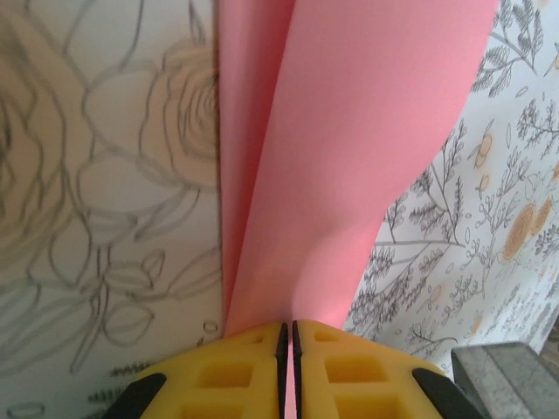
Between the spot at x=386, y=168 and the spot at x=228, y=340, which is nearer the lens?
Answer:
the spot at x=228, y=340
Between the spot at x=479, y=190 and the spot at x=90, y=16, which is nearer the lens?
Answer:
the spot at x=90, y=16
Between the spot at x=352, y=235 and the spot at x=376, y=361, which is nearer the lens?
Answer:
the spot at x=376, y=361
I'd like to know the distance between the spot at x=479, y=190 and the spot at x=456, y=353. No need to be exact. Say it as you would aloud.
Answer:
seventy-five millimetres
Let me know the depth of the spot at x=456, y=353. No need to be exact. Say it as you would aloud.
Answer:
one hundred eight millimetres
How far is the spot at x=386, y=168 away from the spot at x=376, y=361? No need to be exact. Say it as you would aloud.
Answer:
fifty-three millimetres
